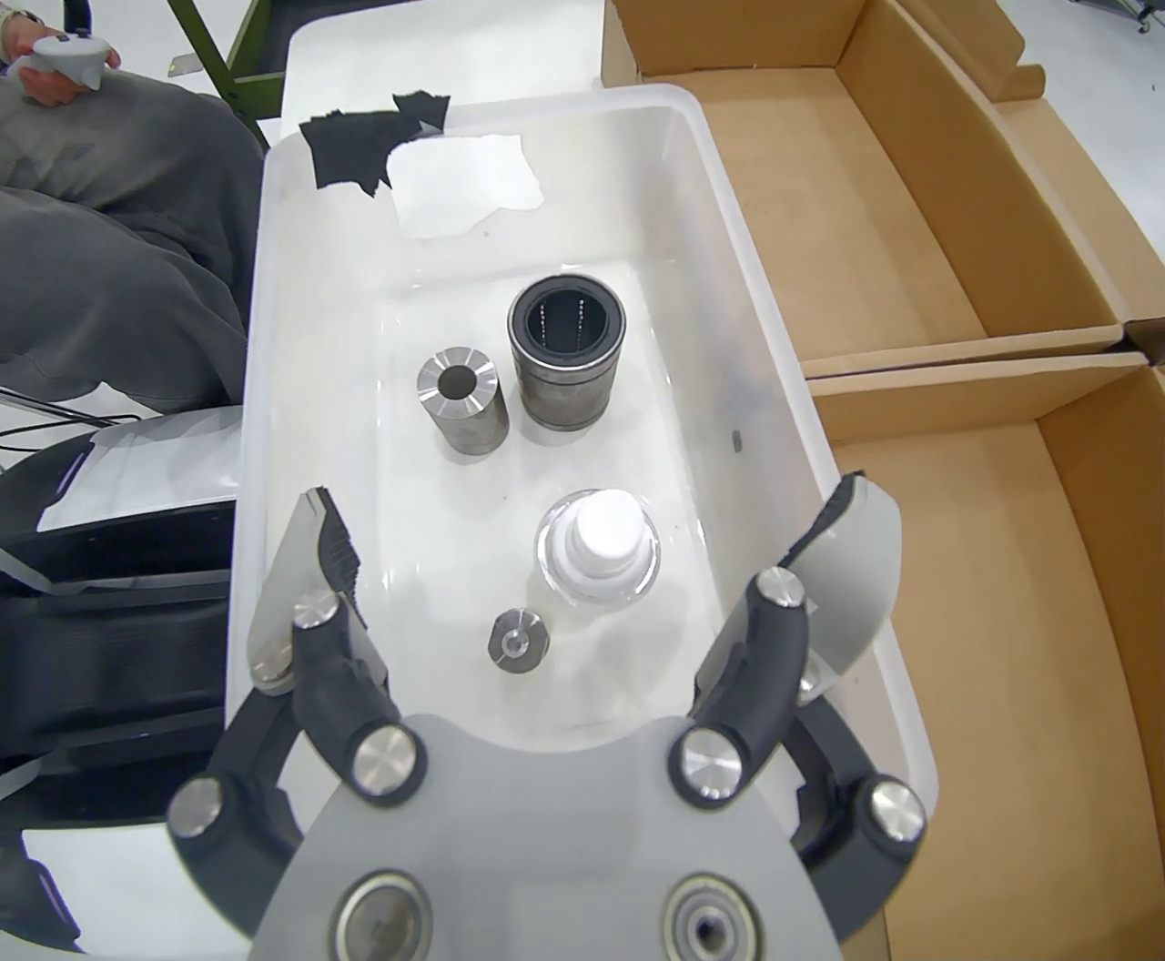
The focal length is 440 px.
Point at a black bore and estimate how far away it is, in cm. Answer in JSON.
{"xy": [568, 357], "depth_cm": 18.6}
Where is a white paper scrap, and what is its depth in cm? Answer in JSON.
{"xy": [465, 187], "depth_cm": 22.2}
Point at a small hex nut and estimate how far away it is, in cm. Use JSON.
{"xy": [519, 642], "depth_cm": 17.3}
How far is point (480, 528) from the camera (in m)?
0.235
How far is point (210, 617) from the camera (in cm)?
50.6
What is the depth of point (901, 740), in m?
0.115
